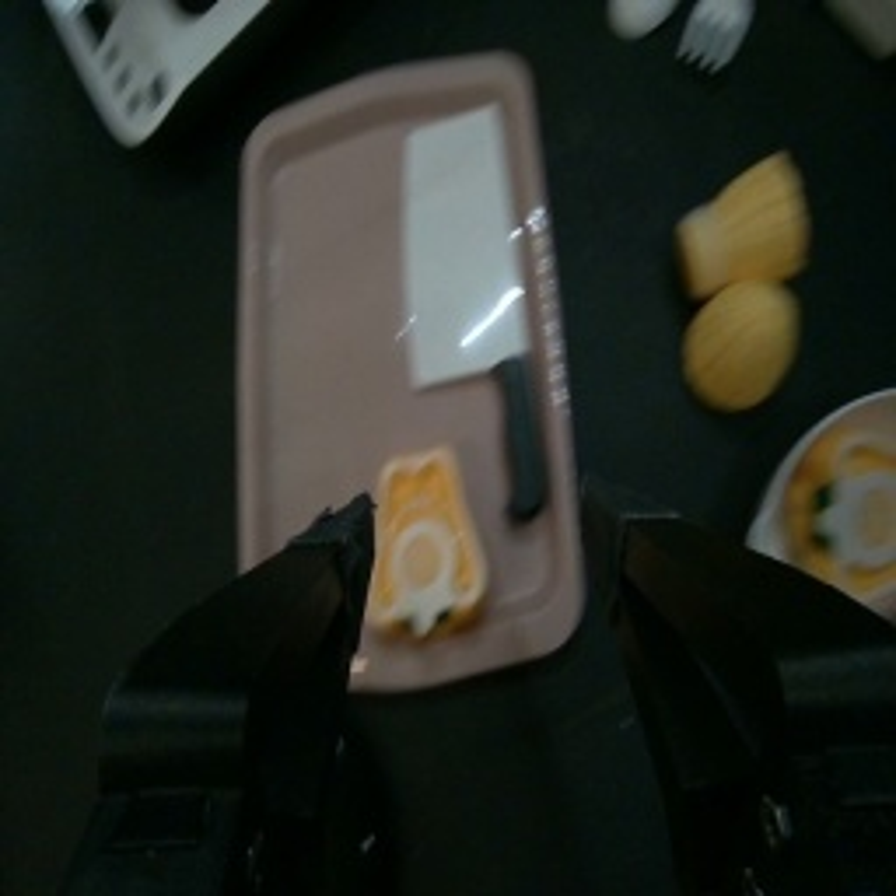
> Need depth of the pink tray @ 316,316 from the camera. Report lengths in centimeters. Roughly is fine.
28 centimeters
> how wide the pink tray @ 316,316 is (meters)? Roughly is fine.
0.16 meters
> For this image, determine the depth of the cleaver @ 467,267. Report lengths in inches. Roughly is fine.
11 inches
